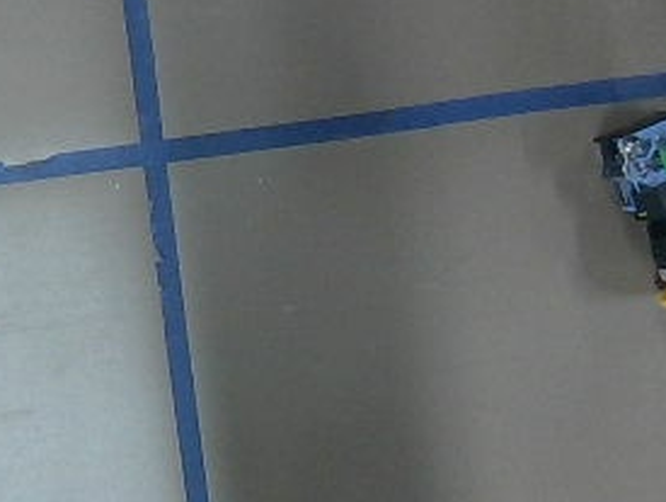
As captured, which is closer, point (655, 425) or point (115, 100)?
point (115, 100)

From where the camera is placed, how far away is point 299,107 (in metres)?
0.479

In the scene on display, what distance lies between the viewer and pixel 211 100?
18.60 inches

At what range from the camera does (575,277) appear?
50.7 centimetres

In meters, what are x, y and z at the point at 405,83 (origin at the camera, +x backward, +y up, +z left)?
(-0.484, 0.069, -0.029)

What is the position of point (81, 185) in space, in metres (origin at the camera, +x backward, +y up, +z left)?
(-0.468, 0.028, 0.105)

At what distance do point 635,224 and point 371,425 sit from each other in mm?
142

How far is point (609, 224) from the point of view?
50.6cm

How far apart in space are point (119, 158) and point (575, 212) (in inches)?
7.69

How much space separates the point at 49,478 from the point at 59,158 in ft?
0.457

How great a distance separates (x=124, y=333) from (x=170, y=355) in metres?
0.022

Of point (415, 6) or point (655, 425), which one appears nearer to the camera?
point (415, 6)

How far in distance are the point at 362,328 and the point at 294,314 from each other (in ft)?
0.099

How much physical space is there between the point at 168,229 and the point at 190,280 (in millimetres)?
24

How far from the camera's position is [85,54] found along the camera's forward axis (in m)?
0.462

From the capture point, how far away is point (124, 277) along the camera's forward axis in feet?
1.560

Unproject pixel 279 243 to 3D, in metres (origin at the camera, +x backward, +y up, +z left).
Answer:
(-0.484, 0.003, 0.023)

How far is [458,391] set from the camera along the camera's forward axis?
1.655 feet

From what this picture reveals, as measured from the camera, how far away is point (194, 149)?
1.554 feet

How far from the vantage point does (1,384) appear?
0.473 meters
